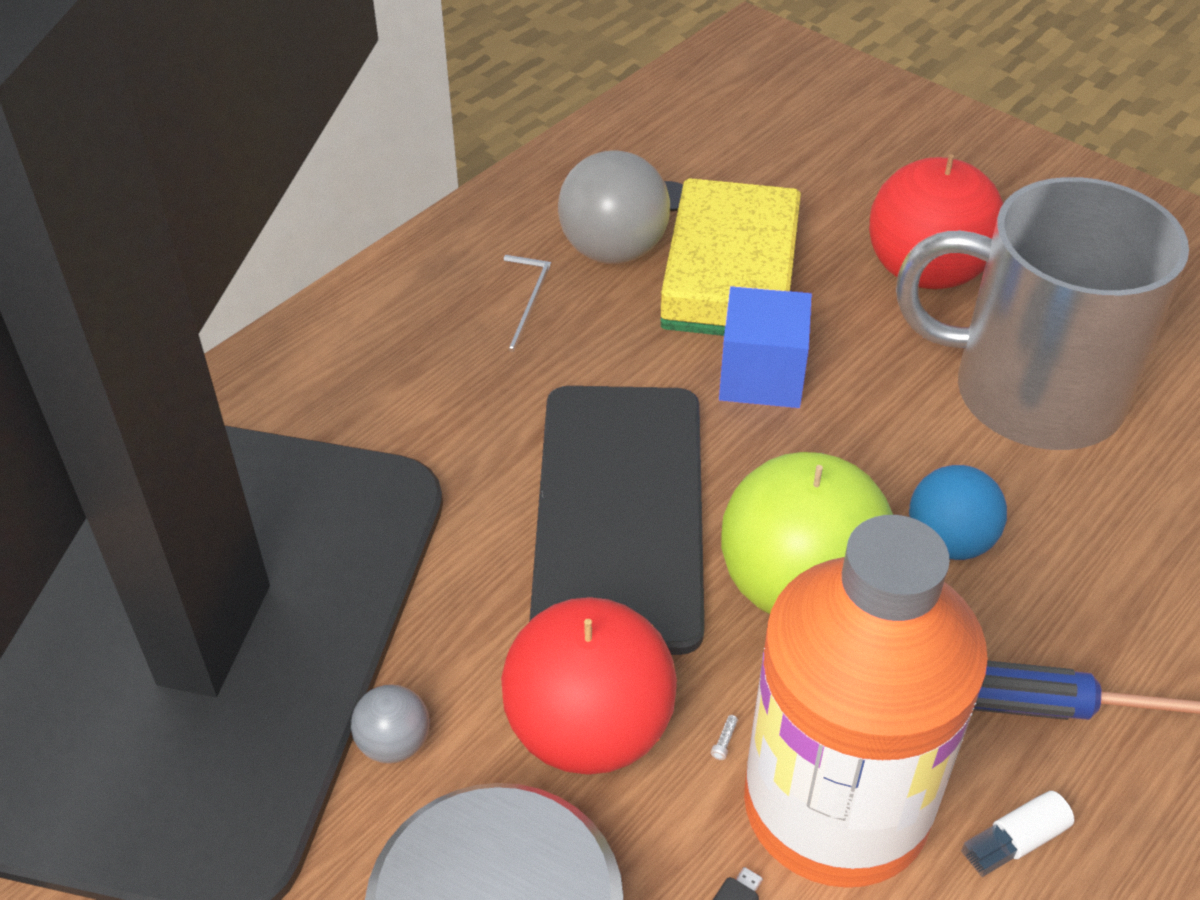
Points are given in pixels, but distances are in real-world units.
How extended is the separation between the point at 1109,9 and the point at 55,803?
2425 mm

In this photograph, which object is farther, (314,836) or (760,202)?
(760,202)

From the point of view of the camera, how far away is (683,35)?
2.434 metres

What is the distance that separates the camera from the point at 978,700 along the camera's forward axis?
542mm

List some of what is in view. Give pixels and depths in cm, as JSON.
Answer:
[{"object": "phone", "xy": [623, 506], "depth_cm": 61.3}, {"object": "plug", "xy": [1018, 832], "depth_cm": 50.3}]

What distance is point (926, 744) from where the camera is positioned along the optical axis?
43.8 cm

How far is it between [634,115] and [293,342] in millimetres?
256

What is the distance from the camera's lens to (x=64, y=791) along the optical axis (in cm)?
51.9

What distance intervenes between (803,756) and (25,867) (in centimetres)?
27.4

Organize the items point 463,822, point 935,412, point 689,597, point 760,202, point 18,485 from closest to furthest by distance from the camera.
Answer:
1. point 18,485
2. point 463,822
3. point 689,597
4. point 935,412
5. point 760,202

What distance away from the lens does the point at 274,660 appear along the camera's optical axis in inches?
21.96

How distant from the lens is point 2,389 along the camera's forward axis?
16.45 inches

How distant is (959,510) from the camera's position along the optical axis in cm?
57.6

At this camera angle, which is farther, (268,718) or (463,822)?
(268,718)

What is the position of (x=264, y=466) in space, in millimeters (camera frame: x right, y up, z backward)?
(-148, -7, -627)

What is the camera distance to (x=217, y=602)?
53.2cm

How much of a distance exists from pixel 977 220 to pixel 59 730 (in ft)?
1.516

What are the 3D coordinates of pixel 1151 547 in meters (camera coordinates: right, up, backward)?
(0.235, -0.042, -0.608)
